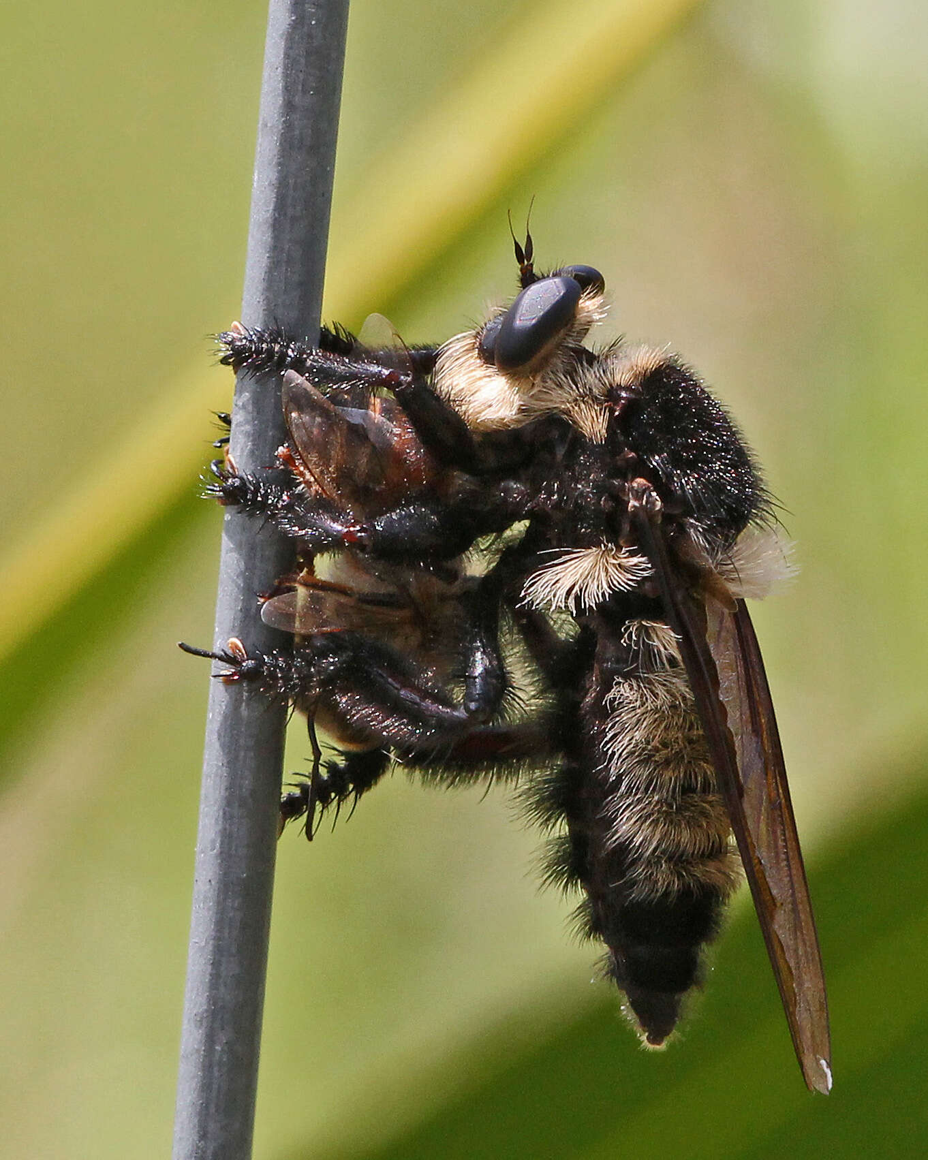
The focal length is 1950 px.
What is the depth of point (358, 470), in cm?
5.5
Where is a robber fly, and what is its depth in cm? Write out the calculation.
Pixel: (630, 648)
Endpoints: (473, 328), (815, 1088)
Size in the image = sqrt((815 - 473)**2 + (1088 - 328)**2) = 833 px
Actual size ~ 2.5 cm
Depth = focal length * actual size / size in the image = 1950 * 2.5 / 833 = 5.9 cm
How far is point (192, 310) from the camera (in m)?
0.073
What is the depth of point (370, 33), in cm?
7.6
